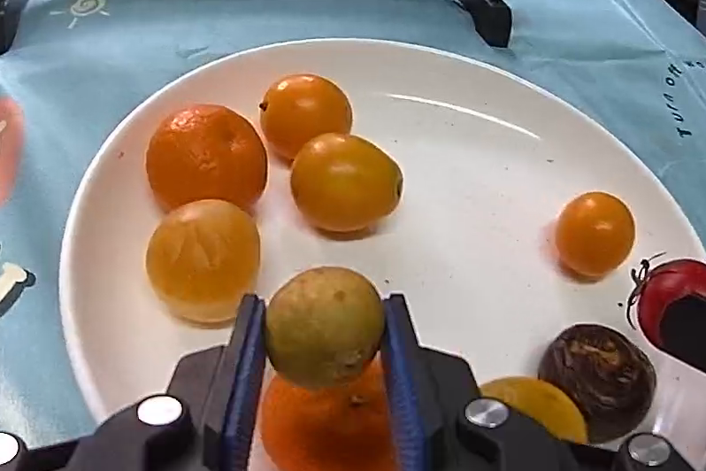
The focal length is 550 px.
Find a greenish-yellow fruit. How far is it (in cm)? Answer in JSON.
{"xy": [326, 328], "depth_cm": 10.7}
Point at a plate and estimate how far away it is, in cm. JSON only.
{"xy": [498, 105], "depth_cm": 27.3}
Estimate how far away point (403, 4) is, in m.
0.392
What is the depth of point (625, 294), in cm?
21.0
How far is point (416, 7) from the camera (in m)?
0.394
